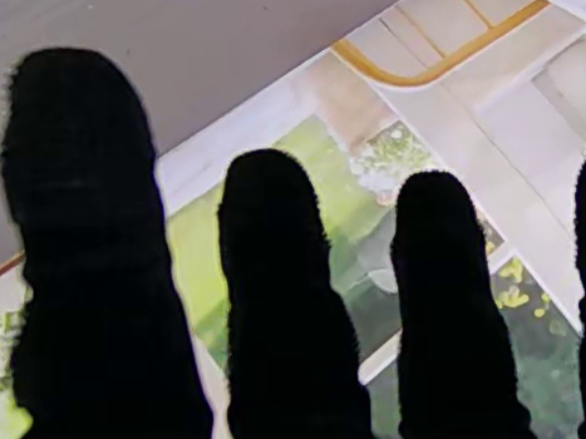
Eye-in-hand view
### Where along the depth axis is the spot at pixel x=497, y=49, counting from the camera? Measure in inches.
21.4 inches.

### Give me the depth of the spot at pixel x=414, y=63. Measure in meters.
0.544 meters.

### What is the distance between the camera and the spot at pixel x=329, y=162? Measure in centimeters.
53.4 centimeters.

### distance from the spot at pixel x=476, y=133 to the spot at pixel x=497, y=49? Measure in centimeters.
7.8 centimeters.

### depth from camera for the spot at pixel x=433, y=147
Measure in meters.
0.528 meters.

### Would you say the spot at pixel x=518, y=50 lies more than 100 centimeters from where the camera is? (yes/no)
No.

